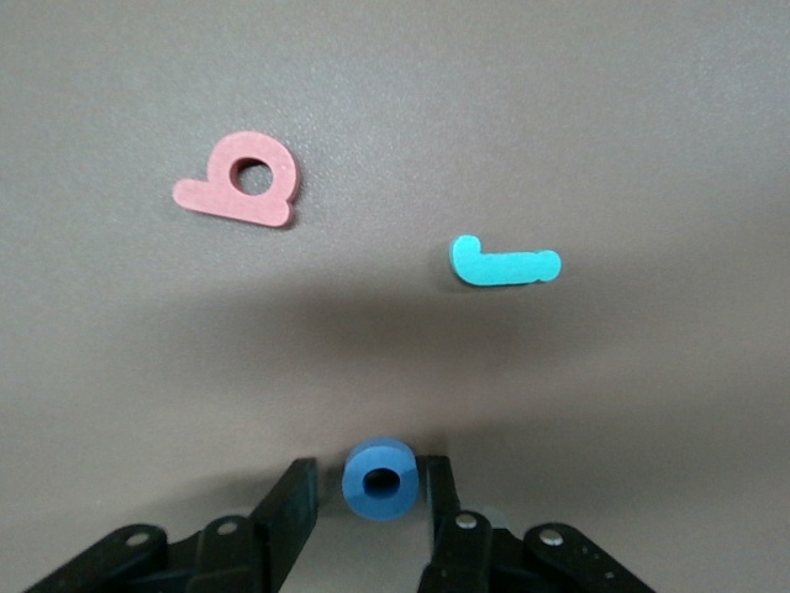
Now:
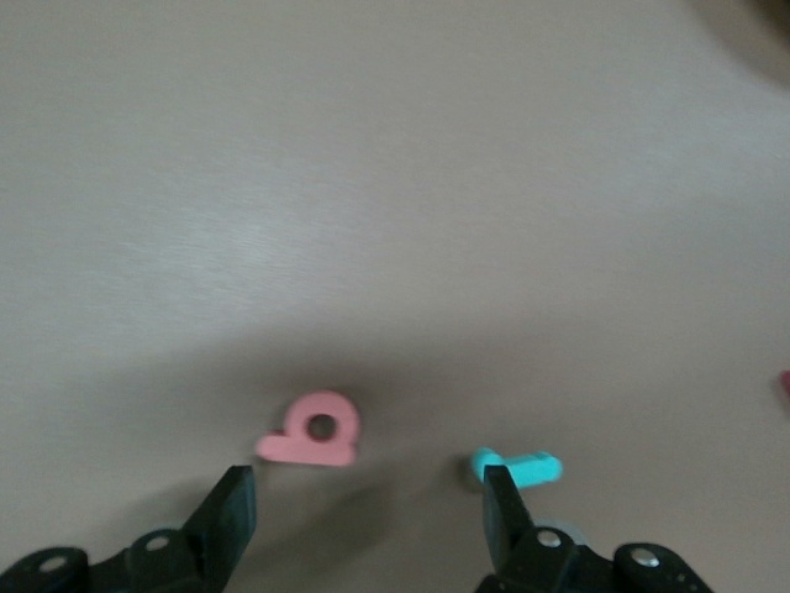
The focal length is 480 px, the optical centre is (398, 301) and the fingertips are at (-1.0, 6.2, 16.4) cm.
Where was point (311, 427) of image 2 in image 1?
[241, 174]
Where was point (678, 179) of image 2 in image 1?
out of view
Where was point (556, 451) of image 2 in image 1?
[561, 253]
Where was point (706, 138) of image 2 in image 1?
out of view
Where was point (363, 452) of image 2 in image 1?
[305, 213]
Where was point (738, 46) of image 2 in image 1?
out of view
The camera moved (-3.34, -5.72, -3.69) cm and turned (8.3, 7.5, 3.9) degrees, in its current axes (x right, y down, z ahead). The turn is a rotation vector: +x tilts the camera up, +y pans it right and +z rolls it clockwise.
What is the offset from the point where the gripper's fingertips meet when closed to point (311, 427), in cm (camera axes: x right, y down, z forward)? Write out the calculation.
Match in image 1: (241, 174)
Lens distortion: small
Without the rotation = (241, 174) rotated by (-8.3, -7.5, -3.9) degrees = (167, 255)
Shift in y = 255 - 427 = -172 px
Pixels from centre = 255 - 301 = -46 px
Depth = (focal length * move down - pixels from centre * move ahead) / shift = (480 * (-5.72) - (-46) * (-3.69)) / (-172) = (-2745.6 - 169.74) / (-172) = -2915.34 / (-172) = 16.9 cm
Right of the camera = (x - centre x) * depth / focal length = (311 - 398) * 16.9 / 480 = -3.1 cm
Down from the camera = (y - centre y) * depth / focal length = (427 - 301) * 16.9 / 480 = 4.4 cm
Offset = (right, down, depth) - fingertips = (-3.1, 4.4, 16.9) - (-1.0, 6.2, 16.4) = (-2.1, -1.8, 0.5) cm
Between the fingers? maybe
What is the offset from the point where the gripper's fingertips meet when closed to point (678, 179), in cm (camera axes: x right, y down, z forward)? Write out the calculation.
Match in image 1: out of view, so can't triangulate
Depth by eye ~ 20.8 cm
Right of the camera ~ 12.3 cm
Down from the camera ~ -5.4 cm
Offset = (right, down, depth) - fingertips = (12.3, -5.4, 20.8) - (-1.0, 6.2, 16.4) = (13.3, -11.6, 4.4) cm
Between the fingers? no
